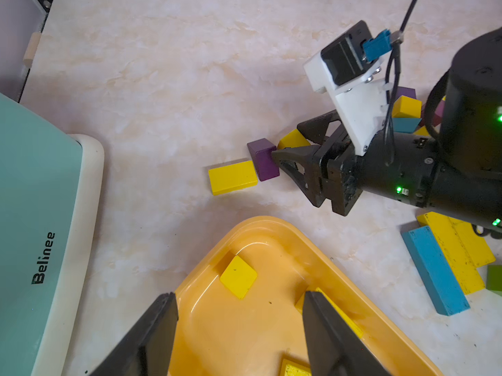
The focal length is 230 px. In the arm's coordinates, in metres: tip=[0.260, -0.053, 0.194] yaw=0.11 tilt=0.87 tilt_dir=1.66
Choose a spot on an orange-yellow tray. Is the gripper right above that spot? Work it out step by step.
Orange-yellow tray: at (226, 336)
Spot straight below the gripper: (235, 291)
Error right in the picture ~ -0.010 m
Error up in the picture ~ -0.041 m
Picture right, in the arm's axes = (cos(yaw), sin(yaw)) = (cos(0.11), sin(0.11)) = (0.994, 0.110)
Picture up, in the arm's axes = (-sin(yaw), cos(yaw)) = (-0.110, 0.994)
Move = error right * picture right + error up * picture up = -0.010 * (0.994, 0.110) + (-0.041) * (-0.110, 0.994) = (-0.005, -0.042) m
Goal = tip + move = (0.260, -0.053) + (-0.005, -0.042) = (0.255, -0.095) m
Distance to move = sqrt((-0.005)**2 + (-0.042)**2) = 0.042 m
Lined up (within 0.02 m)? 0.042 >= 0.02, so no
